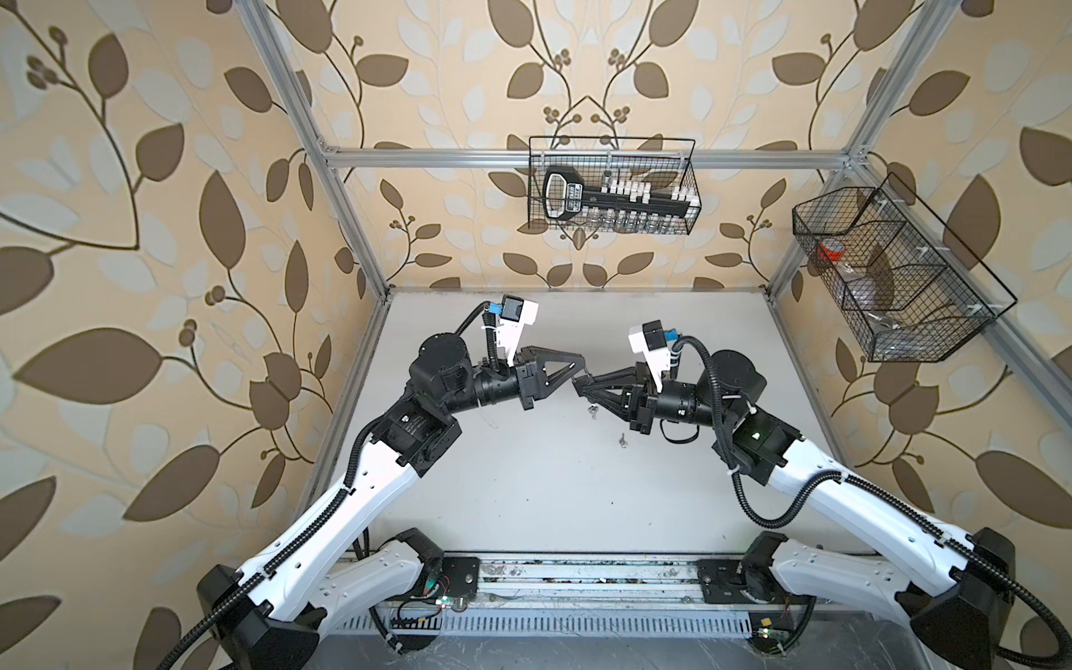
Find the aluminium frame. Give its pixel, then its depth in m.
(376, 319), 1.231 m
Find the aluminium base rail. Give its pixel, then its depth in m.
(602, 596), 0.744 m
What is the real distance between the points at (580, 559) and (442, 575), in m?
0.26
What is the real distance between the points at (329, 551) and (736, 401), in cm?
48.4
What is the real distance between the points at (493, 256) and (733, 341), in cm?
70.7
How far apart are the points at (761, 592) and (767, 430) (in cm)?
32.0
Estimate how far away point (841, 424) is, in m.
0.99
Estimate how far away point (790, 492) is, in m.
0.50
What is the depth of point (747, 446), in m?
0.52
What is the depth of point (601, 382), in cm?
58.6
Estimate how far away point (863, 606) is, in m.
0.52
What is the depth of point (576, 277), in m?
1.24
